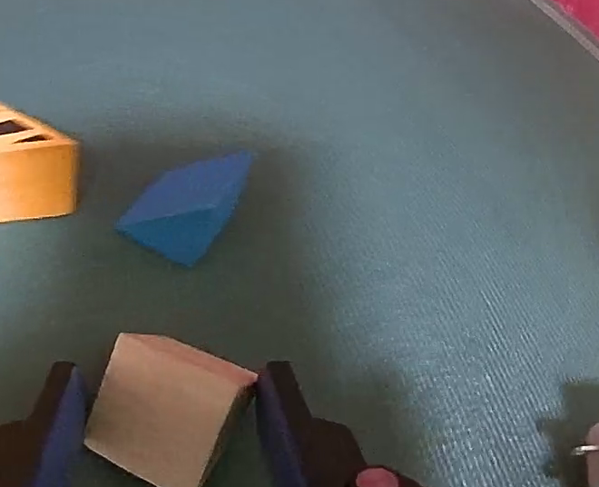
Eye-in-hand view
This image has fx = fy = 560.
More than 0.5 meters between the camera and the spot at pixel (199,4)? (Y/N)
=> N
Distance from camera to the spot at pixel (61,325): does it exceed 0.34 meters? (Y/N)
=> N
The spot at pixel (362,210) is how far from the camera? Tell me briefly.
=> That's 0.202 meters.
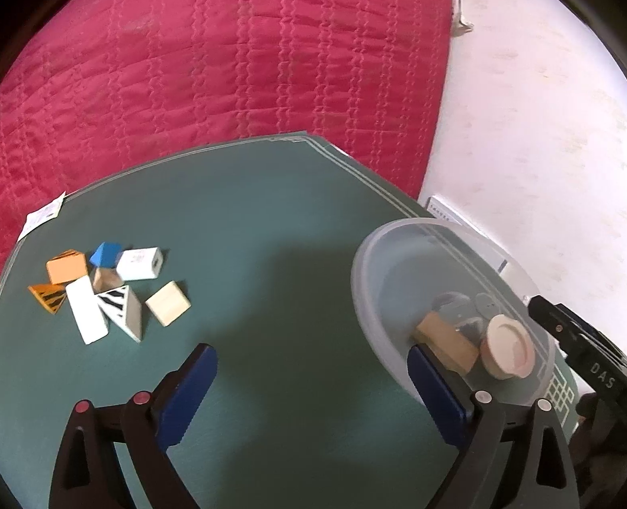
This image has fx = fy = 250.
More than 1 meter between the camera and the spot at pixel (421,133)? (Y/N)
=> N
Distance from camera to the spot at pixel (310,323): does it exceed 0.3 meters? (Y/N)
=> N
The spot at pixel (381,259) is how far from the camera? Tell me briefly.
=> That's 0.228 meters.
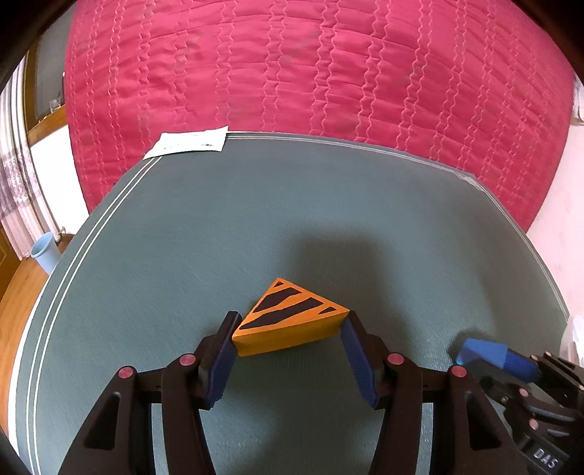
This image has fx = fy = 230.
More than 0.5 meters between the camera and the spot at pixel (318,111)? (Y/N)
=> N
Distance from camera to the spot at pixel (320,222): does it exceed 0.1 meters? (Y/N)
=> Y
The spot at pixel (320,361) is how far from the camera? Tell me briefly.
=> That's 0.132 meters.
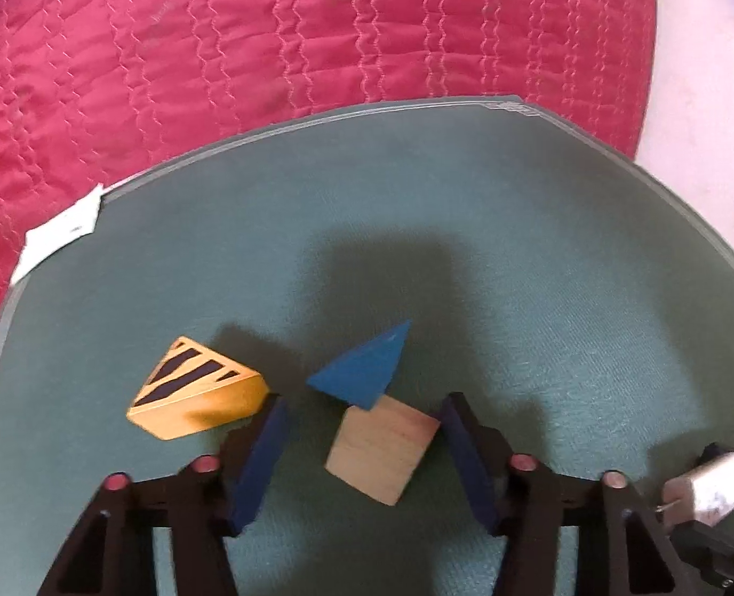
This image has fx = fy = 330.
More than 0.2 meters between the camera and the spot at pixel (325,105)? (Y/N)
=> Y
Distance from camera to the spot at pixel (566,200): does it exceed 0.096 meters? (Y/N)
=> Y
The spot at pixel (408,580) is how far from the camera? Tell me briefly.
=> That's 0.081 meters.
